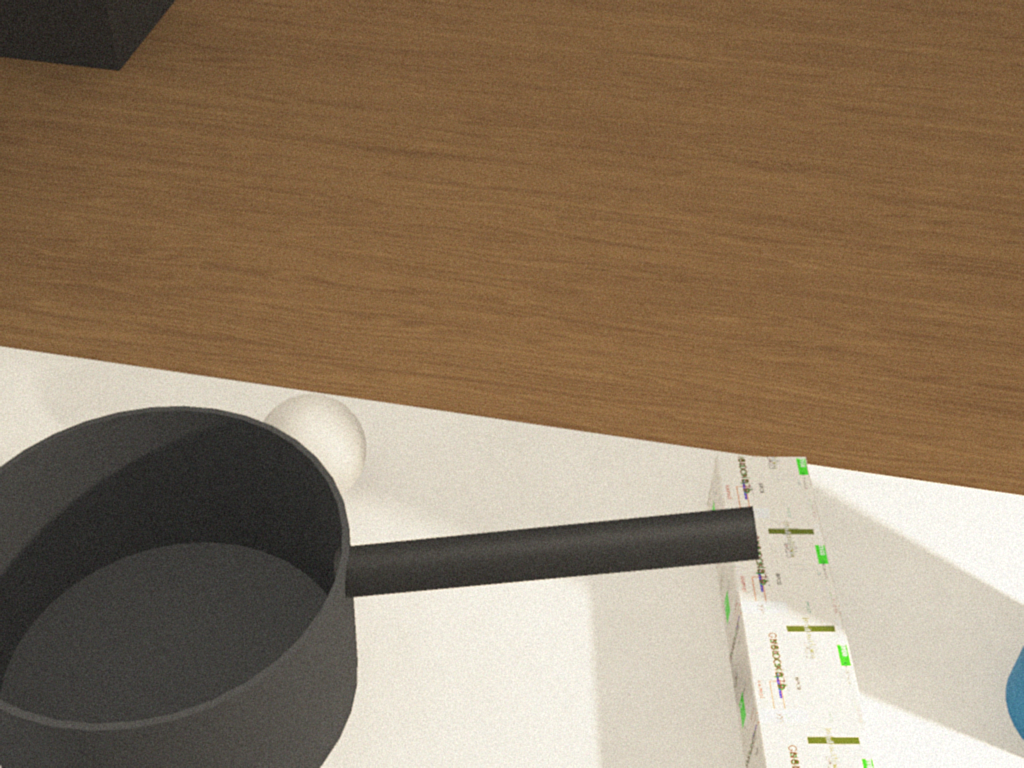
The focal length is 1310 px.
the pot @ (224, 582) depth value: 0.64 m
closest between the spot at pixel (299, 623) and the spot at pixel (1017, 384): the spot at pixel (299, 623)
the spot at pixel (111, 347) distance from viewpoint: 1.85 m
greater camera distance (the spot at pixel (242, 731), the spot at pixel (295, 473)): the spot at pixel (295, 473)
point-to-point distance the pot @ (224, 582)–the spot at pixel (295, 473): 0.08 m
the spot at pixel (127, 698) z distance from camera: 0.60 m
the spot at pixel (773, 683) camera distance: 0.57 m
